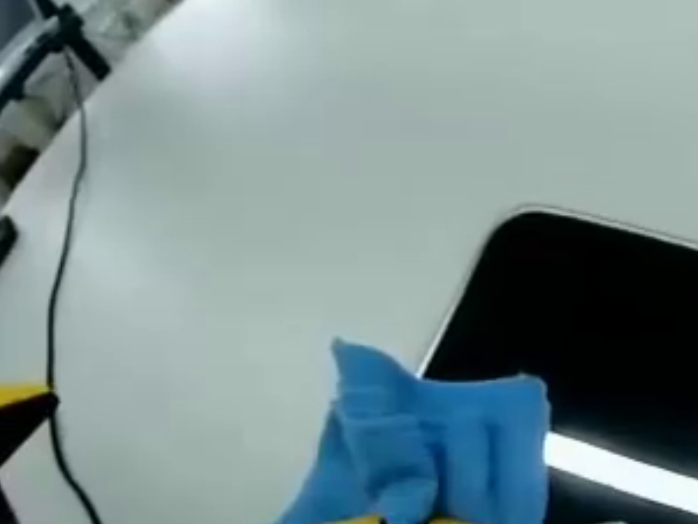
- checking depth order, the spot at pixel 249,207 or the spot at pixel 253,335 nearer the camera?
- the spot at pixel 253,335
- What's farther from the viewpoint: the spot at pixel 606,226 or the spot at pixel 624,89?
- the spot at pixel 624,89
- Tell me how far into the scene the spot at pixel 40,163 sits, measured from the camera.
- about 19.6 inches
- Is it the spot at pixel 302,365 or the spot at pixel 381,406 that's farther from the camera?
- the spot at pixel 302,365
